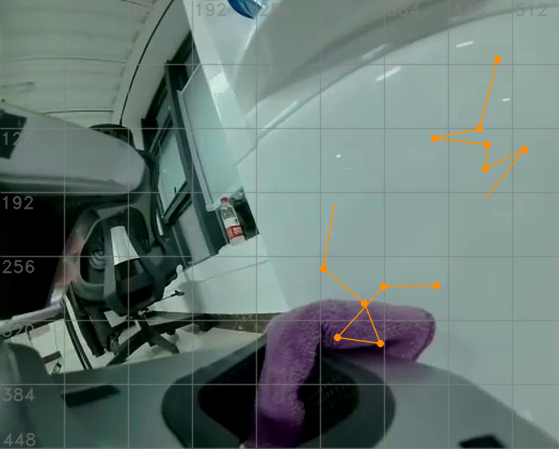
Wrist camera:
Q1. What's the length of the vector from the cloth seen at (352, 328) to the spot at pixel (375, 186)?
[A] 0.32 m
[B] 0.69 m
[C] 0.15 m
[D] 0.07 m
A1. D

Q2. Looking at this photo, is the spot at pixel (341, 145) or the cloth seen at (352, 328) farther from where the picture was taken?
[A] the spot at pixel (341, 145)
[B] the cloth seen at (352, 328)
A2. A

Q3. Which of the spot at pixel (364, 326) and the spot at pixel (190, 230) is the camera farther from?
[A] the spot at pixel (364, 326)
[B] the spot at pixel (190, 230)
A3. B

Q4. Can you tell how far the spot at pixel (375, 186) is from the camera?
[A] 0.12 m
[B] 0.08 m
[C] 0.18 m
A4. B

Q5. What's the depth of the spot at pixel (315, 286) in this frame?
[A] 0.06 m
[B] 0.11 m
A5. B

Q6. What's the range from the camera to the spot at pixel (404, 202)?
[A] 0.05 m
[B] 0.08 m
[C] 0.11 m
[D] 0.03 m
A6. B

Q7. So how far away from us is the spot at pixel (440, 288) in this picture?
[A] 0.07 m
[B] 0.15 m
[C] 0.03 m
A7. A

